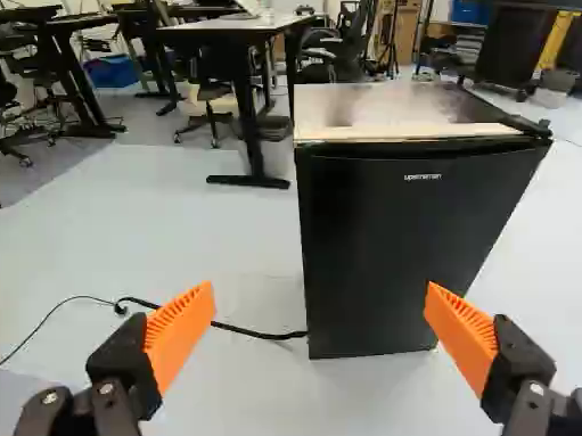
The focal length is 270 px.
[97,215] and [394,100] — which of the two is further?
[97,215]

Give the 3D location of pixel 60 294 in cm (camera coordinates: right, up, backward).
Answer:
(-98.2, -33.2, -125.8)

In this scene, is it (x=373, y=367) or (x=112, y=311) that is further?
(x=112, y=311)

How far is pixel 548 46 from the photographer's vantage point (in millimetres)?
3125

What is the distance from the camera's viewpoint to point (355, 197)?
513 millimetres

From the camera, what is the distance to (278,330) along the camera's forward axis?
101.9 centimetres

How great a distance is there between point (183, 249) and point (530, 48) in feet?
13.164

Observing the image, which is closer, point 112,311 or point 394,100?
point 394,100

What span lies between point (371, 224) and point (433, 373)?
65.9 centimetres

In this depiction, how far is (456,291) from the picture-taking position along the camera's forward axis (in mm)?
695

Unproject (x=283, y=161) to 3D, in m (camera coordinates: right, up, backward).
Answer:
(-0.045, 0.367, -1.817)

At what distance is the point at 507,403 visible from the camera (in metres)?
0.093

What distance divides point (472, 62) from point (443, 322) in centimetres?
494.6

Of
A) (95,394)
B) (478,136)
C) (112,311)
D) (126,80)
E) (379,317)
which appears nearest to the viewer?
(95,394)

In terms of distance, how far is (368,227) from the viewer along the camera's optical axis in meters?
0.555

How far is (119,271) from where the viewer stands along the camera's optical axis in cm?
133.5

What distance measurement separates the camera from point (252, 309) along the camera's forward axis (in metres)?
1.107

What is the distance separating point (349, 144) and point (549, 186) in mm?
2049

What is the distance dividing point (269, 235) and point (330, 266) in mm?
853

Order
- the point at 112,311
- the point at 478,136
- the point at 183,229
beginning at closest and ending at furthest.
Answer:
the point at 478,136, the point at 112,311, the point at 183,229

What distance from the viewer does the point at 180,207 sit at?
1.725m

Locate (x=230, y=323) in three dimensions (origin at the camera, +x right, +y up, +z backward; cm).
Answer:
(-22.8, -41.1, -106.2)

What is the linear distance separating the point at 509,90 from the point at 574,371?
4.081 metres
